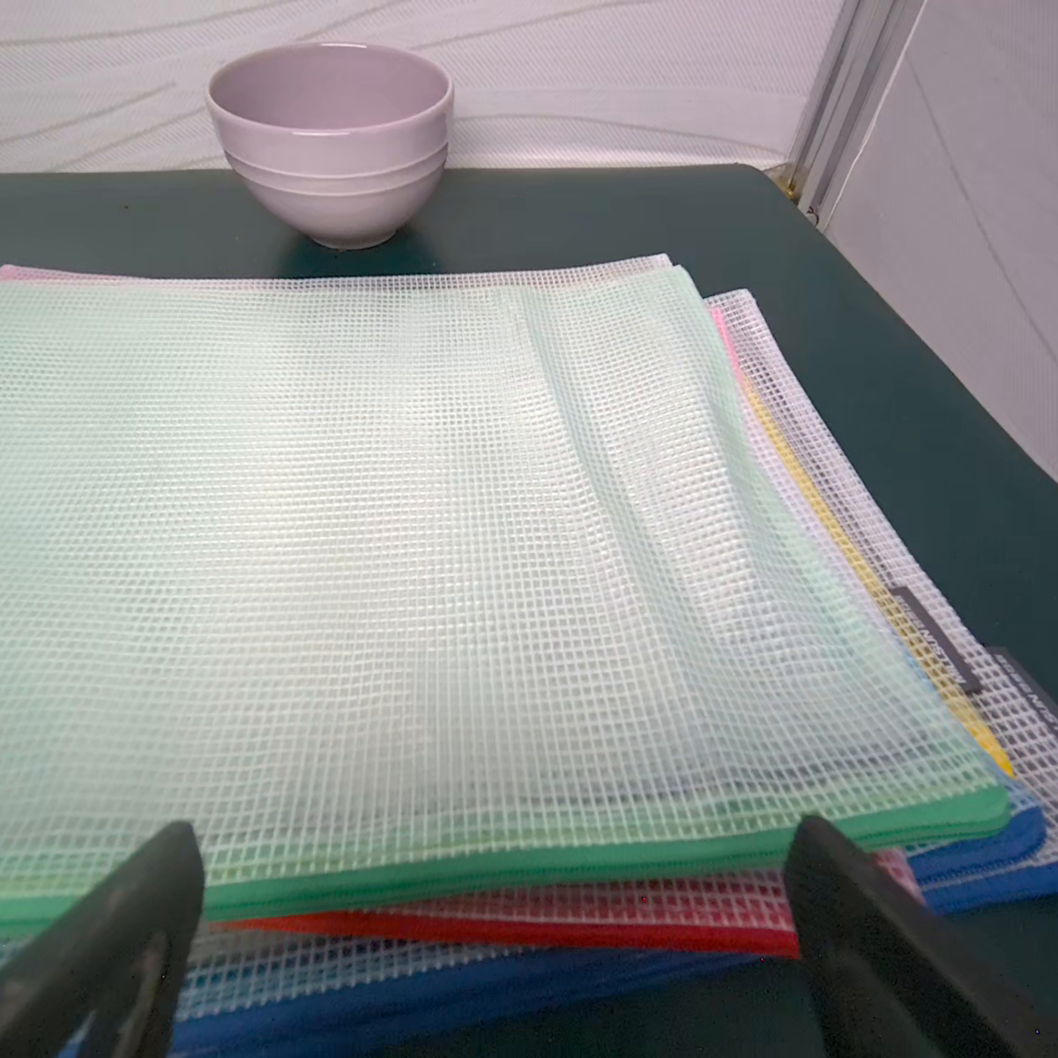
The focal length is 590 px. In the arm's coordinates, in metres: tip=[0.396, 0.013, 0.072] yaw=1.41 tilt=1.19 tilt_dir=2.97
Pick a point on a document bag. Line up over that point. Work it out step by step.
Document bag: at (264, 549)
Where the gripper would land: (481, 936)
Gap right in the picture ≈ -0.073 m
Gap up in the picture ≈ 0.100 m
Picture right, in the arm's axes = (cos(yaw), sin(yaw)) = (cos(1.41), sin(1.41)) = (0.160, 0.987)
Picture up, in the arm's axes = (-sin(yaw), cos(yaw)) = (-0.987, 0.160)
Move = gap right × picture right + gap up × picture up = -0.073 × (0.160, 0.987) + 0.100 × (-0.987, 0.160) = (-0.110, -0.056) m
New position = tip + move = (0.396, 0.013) + (-0.110, -0.056) = (0.286, -0.043) m
Distance to move = √((-0.110)² + (-0.056)²) = 0.123 m
Lined up to begin with (within 0.02 m)? 0.123 ≥ 0.02, so no
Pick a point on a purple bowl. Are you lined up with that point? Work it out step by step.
Purple bowl: at (326, 138)
Where the gripper would land: (481, 936)
Gap right in the picture ≈ -0.071 m
Gap up in the picture ≈ 0.257 m
Picture right, in the arm's axes = (cos(yaw), sin(yaw)) = (cos(1.41), sin(1.41)) = (0.160, 0.987)
Picture up, in the arm's axes = (-sin(yaw), cos(yaw)) = (-0.987, 0.160)
Move = gap right × picture right + gap up × picture up = -0.071 × (0.160, 0.987) + 0.257 × (-0.987, 0.160) = (-0.265, -0.029) m
New position = tip + move = (0.396, 0.013) + (-0.265, -0.029) = (0.131, -0.016) m
Distance to move = √((-0.265)² + (-0.029)²) = 0.267 m
Lined up (within 0.02 m)? 0.267 ≥ 0.02, so no
